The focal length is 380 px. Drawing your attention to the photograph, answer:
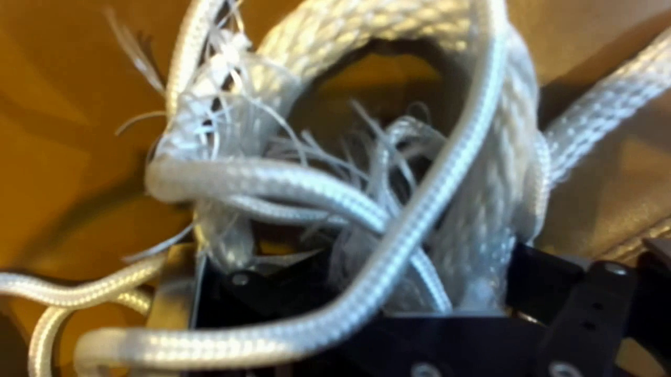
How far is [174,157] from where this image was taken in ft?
0.345

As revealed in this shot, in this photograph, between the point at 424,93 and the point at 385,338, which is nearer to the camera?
the point at 385,338

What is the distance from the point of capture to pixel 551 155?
0.125m

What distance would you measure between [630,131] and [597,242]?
4.1 centimetres

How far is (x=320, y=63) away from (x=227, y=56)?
27 mm

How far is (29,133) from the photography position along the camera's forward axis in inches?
4.71

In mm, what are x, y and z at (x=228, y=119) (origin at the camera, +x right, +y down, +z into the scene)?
(-31, -20, 112)

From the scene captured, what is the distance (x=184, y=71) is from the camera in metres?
0.110

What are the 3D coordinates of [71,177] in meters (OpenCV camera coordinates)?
(-0.085, -0.004, 0.124)

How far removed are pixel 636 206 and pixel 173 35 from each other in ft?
0.551

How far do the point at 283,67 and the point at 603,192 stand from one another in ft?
0.391

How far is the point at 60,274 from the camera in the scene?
133 millimetres

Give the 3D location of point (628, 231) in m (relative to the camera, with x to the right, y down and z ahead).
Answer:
(0.108, 0.016, 0.141)

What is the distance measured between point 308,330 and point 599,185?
11.7 cm

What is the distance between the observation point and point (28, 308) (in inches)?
5.43

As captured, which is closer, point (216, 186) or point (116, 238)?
point (216, 186)

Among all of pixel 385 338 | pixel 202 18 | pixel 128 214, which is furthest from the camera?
pixel 128 214

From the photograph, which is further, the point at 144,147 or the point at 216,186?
the point at 144,147

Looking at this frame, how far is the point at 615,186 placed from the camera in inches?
5.38

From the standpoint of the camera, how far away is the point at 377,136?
124 mm

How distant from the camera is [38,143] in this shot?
121mm

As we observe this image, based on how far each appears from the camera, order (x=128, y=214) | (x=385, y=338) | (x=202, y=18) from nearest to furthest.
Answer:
1. (x=385, y=338)
2. (x=202, y=18)
3. (x=128, y=214)

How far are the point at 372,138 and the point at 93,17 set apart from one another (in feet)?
0.298
